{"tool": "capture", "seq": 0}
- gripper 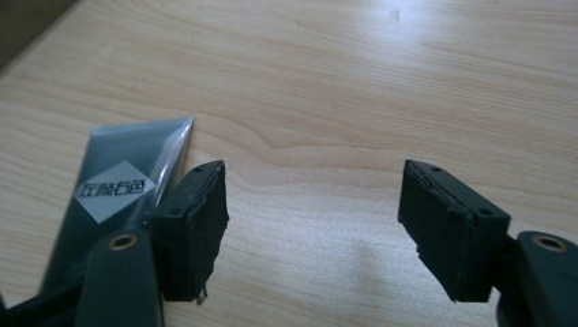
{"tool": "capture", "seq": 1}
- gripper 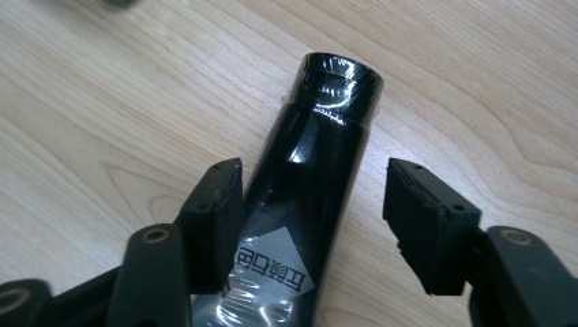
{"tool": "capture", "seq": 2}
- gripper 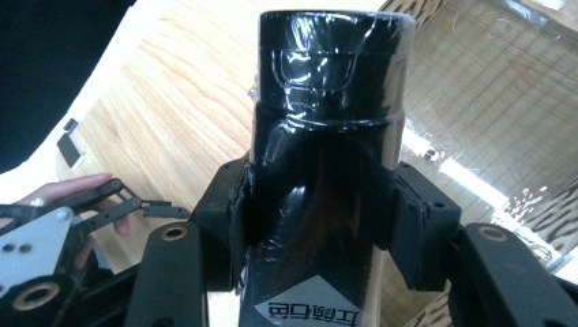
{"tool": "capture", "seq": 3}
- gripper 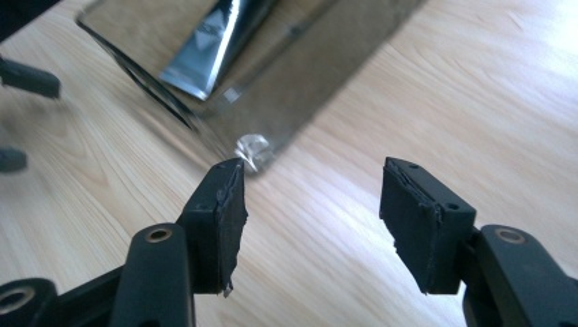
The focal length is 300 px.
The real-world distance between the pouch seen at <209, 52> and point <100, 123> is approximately 12 centimeters.
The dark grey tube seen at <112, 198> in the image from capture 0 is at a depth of 14 centimeters.
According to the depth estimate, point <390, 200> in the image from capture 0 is 15 centimeters from the camera.
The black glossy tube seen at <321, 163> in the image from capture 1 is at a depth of 12 centimeters.
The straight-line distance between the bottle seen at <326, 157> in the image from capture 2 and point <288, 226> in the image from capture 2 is 2 centimeters.
